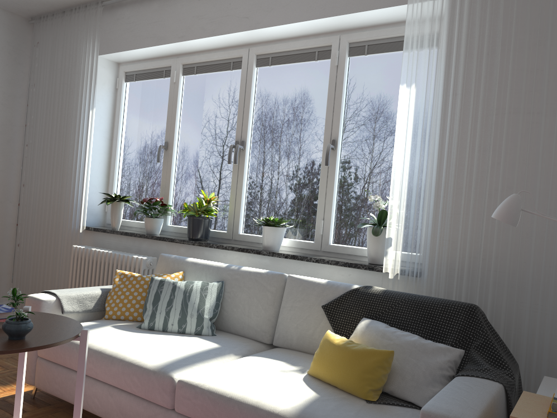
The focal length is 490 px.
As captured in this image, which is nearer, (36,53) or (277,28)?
(277,28)

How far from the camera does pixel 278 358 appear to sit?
2.45 m

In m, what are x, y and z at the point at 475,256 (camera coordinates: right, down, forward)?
(0.99, 0.24, 2.49)

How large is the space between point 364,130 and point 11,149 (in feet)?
11.8

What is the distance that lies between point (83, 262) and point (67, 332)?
2343 millimetres

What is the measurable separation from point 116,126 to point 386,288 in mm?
2994

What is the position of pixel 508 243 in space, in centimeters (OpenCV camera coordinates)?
(112, 17, 242)

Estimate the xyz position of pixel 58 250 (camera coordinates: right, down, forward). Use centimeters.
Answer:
(-197, 38, 443)

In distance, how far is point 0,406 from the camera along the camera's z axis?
268 centimetres

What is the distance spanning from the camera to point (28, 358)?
274 centimetres

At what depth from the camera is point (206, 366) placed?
7.66ft

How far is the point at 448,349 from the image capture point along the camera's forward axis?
207cm

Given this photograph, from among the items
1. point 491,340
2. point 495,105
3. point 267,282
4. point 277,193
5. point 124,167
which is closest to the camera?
point 491,340

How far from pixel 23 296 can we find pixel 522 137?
4430mm

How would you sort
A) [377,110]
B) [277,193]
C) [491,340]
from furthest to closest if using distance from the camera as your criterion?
[277,193] → [377,110] → [491,340]

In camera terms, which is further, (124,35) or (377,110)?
(124,35)

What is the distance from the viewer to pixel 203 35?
12.2 feet

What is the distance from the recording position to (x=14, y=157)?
4934mm

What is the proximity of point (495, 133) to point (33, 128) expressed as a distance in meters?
4.12

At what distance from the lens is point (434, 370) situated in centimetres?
201

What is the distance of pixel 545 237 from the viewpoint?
233 cm

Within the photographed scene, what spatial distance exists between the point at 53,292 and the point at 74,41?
262cm

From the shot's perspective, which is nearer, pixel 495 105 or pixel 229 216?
pixel 495 105
